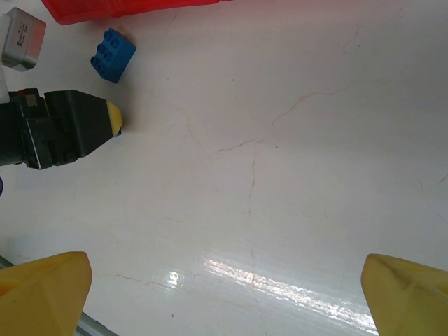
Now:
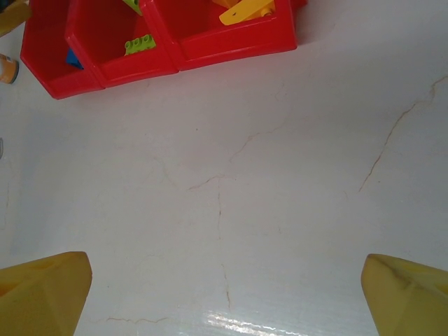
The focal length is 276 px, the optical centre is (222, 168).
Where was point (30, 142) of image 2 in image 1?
[30, 73]
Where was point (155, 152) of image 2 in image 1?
[178, 101]
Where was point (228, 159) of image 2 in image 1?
[270, 122]
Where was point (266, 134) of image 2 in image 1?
[324, 96]
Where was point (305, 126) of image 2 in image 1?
[379, 92]
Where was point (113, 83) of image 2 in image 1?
[131, 10]
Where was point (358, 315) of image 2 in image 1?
hidden
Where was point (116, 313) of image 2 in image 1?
[125, 271]
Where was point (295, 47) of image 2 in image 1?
out of view
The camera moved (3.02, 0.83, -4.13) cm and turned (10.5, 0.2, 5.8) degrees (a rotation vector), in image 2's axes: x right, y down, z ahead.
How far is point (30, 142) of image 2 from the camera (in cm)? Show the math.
Same point in image 1: (30, 73)
Lens distortion: small
With the camera's turn undone = (30, 73) rotated by (-10.5, -0.2, -5.8) degrees = (30, 145)
Shift in y = 145 - 142 = 3 px, too small to triangulate
Depth ≈ 48.7 cm
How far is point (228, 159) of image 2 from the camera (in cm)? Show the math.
Same point in image 1: (270, 122)
Lens distortion: small
With the camera's turn undone = (270, 122) rotated by (-10.5, -0.2, -5.8) degrees = (266, 168)
Shift in x = 266 - 228 = 38 px
Pixels from centre = 266 - 222 = 44 px
Depth = (focal length · move right - pixels from centre · move ahead) / shift = (276 · 3.02 - 44 · (-4.13)) / 38 = (833.52 - (-181.72)) / 38 = 1015.24 / 38 = 26.7 cm
